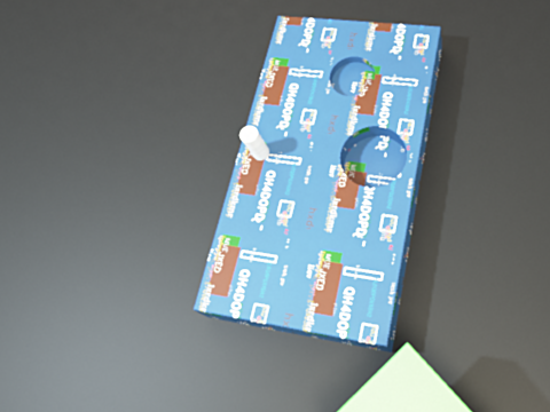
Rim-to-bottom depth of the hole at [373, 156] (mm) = 14
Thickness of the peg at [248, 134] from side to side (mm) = 10
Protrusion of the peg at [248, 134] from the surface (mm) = 25
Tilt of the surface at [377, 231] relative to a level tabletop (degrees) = 0
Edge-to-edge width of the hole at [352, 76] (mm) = 28
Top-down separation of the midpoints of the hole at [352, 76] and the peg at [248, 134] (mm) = 72
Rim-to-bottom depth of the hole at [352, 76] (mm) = 7
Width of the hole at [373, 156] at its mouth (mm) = 38
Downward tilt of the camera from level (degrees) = 65
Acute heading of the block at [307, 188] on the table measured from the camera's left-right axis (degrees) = 76
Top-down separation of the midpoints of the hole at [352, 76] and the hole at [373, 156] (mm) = 55
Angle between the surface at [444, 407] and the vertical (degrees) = 80
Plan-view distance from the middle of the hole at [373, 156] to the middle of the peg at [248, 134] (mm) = 66
